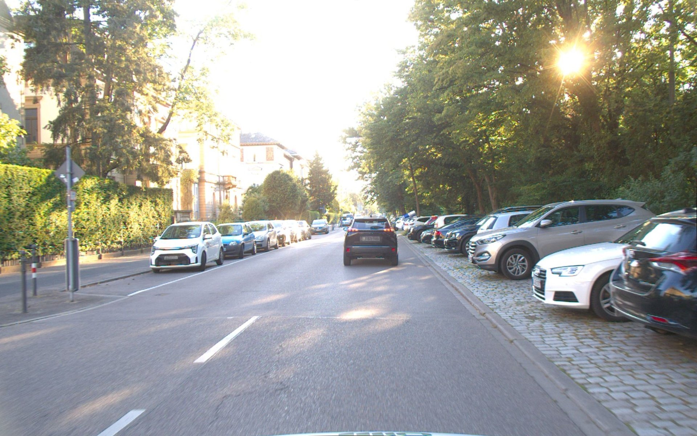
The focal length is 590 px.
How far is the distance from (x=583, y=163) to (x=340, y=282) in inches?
576

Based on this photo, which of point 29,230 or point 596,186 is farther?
point 596,186

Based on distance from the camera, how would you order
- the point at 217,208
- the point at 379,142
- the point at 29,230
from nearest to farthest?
the point at 29,230 → the point at 379,142 → the point at 217,208

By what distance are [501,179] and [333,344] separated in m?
32.8

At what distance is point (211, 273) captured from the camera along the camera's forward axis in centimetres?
1784

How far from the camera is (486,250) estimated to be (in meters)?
13.6

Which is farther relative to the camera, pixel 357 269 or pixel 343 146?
pixel 343 146

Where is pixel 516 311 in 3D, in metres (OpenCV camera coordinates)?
(2.59, 1.48, 9.37)

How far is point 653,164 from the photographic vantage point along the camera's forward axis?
1958 cm

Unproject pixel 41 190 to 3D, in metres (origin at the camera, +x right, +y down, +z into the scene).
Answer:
(-10.63, -0.79, 19.92)

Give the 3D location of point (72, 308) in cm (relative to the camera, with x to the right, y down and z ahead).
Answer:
(-539, 171, 1122)

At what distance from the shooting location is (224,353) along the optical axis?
671 centimetres

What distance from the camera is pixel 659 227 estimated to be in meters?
6.54

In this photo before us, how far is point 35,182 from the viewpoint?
19.6 meters

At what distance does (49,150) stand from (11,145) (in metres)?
10.3

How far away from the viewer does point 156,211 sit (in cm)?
3030

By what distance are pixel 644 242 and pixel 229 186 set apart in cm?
6153

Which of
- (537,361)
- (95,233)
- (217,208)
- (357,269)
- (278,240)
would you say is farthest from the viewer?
(217,208)

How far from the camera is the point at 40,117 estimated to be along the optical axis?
36.3 m

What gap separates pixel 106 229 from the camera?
24629 millimetres

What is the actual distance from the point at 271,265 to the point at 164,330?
1113 cm

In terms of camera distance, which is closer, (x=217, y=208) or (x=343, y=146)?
(x=217, y=208)

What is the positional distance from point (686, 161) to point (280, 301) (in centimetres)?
1179
